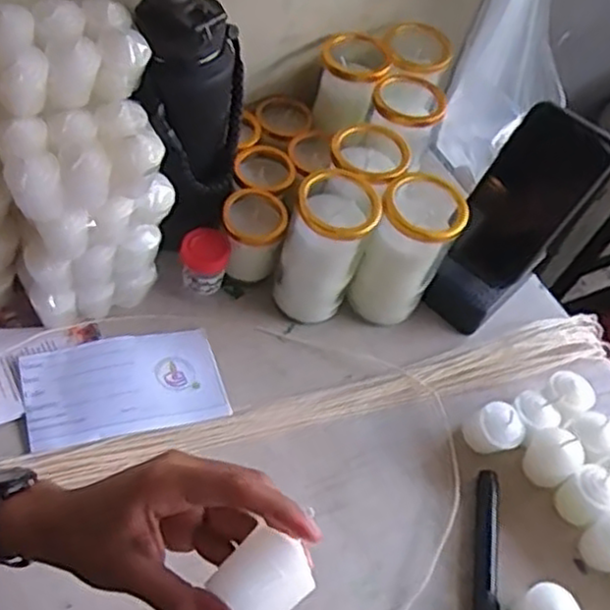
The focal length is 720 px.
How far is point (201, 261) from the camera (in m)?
0.645
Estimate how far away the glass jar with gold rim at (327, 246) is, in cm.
64.4
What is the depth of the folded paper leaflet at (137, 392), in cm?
61.8
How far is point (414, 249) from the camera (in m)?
0.619
